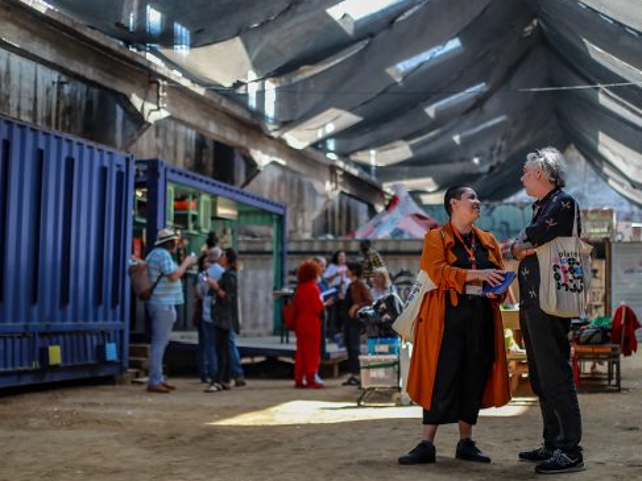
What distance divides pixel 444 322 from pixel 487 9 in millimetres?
14766

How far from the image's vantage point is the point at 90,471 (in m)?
6.05

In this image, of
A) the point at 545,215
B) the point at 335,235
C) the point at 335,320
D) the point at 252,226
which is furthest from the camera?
the point at 335,235

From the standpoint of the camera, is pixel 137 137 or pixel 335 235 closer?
pixel 137 137

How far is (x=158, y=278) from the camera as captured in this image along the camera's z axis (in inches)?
470

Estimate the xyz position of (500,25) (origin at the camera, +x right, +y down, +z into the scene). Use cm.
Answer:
(357, -428, 2112)

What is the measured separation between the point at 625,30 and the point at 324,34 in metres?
4.80

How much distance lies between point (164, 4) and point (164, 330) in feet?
14.1

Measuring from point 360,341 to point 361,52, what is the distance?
21.1 feet

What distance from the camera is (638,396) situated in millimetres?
11573

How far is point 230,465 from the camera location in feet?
20.5

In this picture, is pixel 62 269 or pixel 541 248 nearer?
pixel 541 248

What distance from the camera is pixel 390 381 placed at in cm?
1067

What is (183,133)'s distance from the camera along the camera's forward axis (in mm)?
21033

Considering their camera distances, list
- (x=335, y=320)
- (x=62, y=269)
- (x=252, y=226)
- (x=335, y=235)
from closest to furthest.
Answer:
1. (x=62, y=269)
2. (x=335, y=320)
3. (x=252, y=226)
4. (x=335, y=235)

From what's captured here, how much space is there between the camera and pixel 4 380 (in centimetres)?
1060

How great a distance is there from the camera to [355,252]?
25.7 meters

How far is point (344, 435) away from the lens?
778 centimetres

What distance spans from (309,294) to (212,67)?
199 inches

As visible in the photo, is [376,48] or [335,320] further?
[376,48]

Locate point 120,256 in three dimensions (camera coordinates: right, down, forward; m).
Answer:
(-2.45, 0.19, 13.14)

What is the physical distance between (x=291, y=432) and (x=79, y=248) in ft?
16.4

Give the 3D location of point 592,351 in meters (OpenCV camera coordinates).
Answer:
(3.11, 1.27, 12.15)
